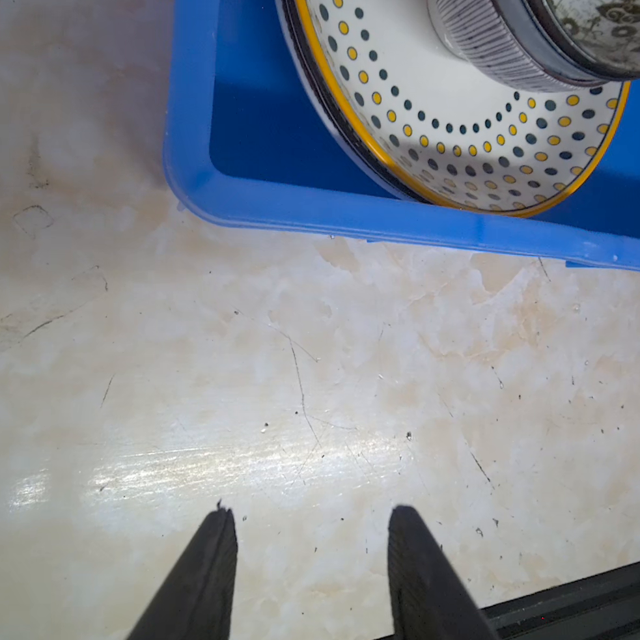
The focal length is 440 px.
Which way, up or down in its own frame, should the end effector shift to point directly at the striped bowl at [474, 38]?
Move up.
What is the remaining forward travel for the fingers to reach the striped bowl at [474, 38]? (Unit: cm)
I'd say 13.4 centimetres.
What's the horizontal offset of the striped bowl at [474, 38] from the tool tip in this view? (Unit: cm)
6.9 centimetres right, approximately.
